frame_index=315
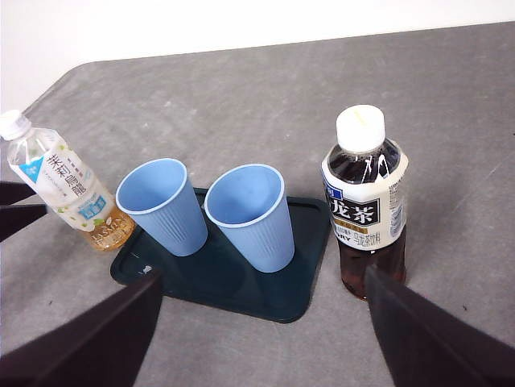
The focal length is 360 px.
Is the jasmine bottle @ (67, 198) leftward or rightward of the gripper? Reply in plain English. With respect to the fingers, the jasmine bottle @ (67, 198) is located on the left.
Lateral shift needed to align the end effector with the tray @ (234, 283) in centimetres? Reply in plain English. The lateral offset of the tray @ (234, 283) from the gripper fingertips is 3.4 centimetres to the left.
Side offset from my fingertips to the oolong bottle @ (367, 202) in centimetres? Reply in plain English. I need to move sideways to line up with the oolong bottle @ (367, 202), and the move is 7.1 centimetres to the right.
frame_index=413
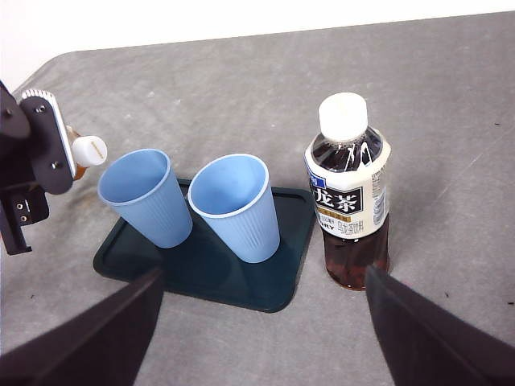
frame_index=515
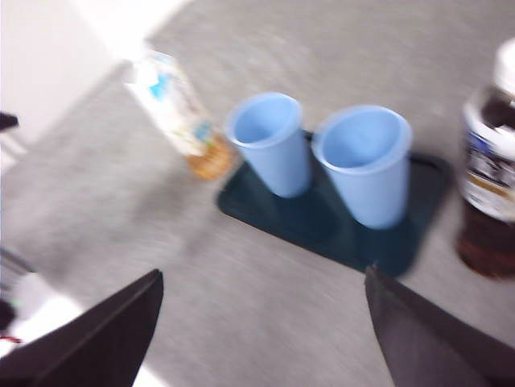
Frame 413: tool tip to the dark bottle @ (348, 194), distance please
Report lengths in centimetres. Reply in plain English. The gap from the gripper tips to the dark bottle @ (348, 194) is around 14.5 centimetres.
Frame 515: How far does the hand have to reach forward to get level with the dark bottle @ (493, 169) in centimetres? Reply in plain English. The along-axis distance from the fingertips to the dark bottle @ (493, 169) works out to 11.4 centimetres.
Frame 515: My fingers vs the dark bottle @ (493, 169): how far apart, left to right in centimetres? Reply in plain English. Measured left/right from the fingertips, the dark bottle @ (493, 169) sits 14.4 centimetres to the right.
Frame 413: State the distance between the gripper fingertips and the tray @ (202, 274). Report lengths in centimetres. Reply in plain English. The tray @ (202, 274) lies roughly 30.6 centimetres from the fingertips.
